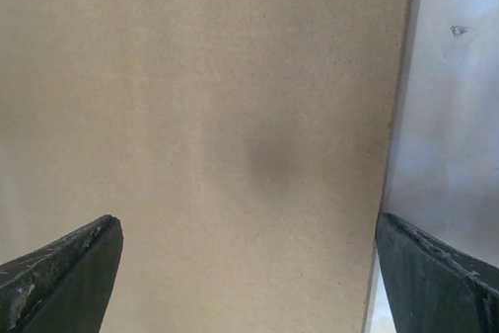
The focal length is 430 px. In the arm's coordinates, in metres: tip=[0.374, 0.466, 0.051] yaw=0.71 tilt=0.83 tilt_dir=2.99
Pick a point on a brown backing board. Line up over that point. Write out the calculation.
Brown backing board: pixel (179, 50)
Where the gripper would land: (287, 201)
Gap right in the picture ≈ -0.053 m
Gap up in the picture ≈ 0.057 m
Picture right, in the arm's axes = (cos(yaw), sin(yaw)) = (cos(0.71), sin(0.71)) = (0.758, 0.652)
Picture up, in the arm's axes = (-sin(yaw), cos(yaw)) = (-0.652, 0.758)
Move = gap right * picture right + gap up * picture up = -0.053 * (0.758, 0.652) + 0.057 * (-0.652, 0.758) = (-0.077, 0.009) m
New position = tip + move = (0.374, 0.466) + (-0.077, 0.009) = (0.297, 0.475) m
Length of the move = sqrt((-0.077)^2 + 0.009^2) = 0.078 m
Lined up to begin with (within 0.02 m)? 0.078 >= 0.02, so no
